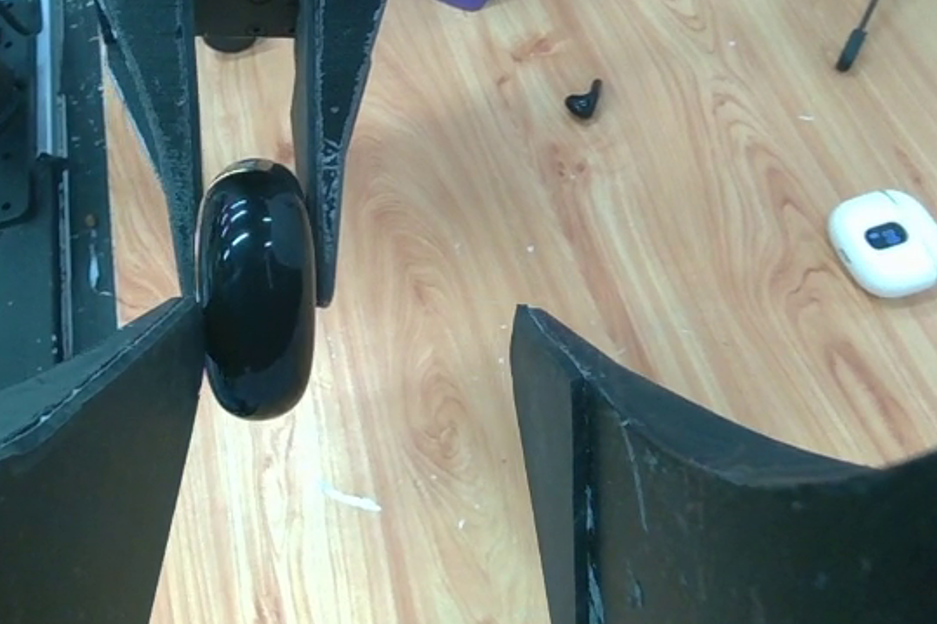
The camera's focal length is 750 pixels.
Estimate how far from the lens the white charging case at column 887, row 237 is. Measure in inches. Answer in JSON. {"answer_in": 14.1}
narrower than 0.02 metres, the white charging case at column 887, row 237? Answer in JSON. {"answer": false}
